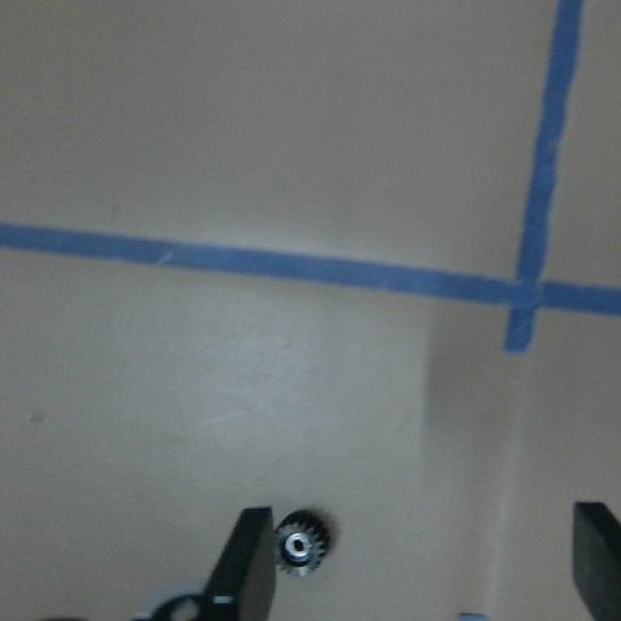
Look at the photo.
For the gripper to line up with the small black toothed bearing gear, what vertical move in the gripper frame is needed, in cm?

down: 3.8

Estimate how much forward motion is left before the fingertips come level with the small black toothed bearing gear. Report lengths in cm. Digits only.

6.8

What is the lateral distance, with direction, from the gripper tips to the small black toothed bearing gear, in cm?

left: 4.0

